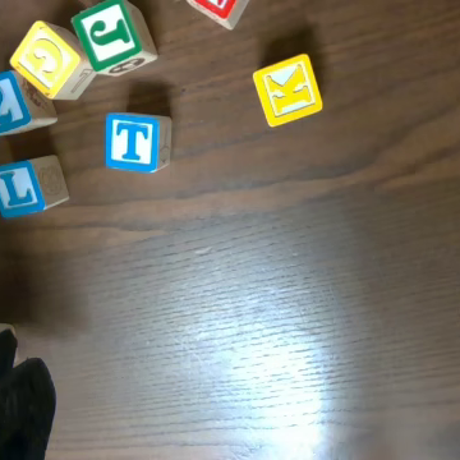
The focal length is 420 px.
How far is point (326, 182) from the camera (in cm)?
26.2
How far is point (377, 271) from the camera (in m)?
0.275
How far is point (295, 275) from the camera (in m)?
0.280
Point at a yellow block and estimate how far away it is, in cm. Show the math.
Location: (284, 81)
Endpoints: (279, 63), (297, 118)
Size in the image = sqrt((297 - 279)^2 + (118 - 63)^2) = 58 px
Physical size ≈ 3.0 cm
Distance from the camera = focal length * physical size / size in the image = 420 * 3.0 / 58 = 21.7 cm
